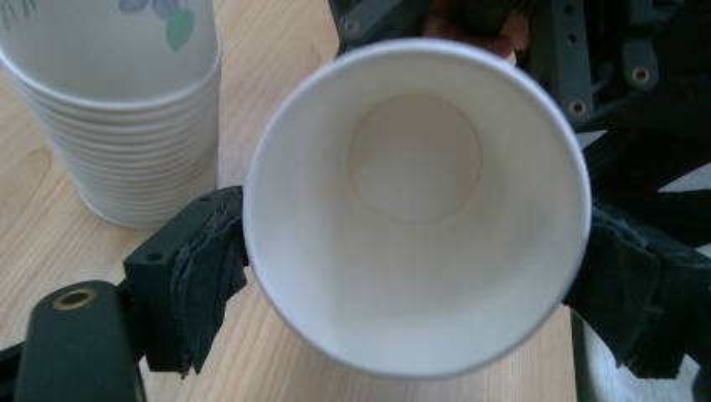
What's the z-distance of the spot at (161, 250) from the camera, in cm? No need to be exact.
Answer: 7 cm
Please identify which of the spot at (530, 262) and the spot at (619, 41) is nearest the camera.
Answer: the spot at (530, 262)
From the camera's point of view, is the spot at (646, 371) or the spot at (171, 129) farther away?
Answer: the spot at (171, 129)
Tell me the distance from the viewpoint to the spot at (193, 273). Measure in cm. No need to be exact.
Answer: 7 cm
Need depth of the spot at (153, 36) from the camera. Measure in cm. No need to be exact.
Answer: 11 cm
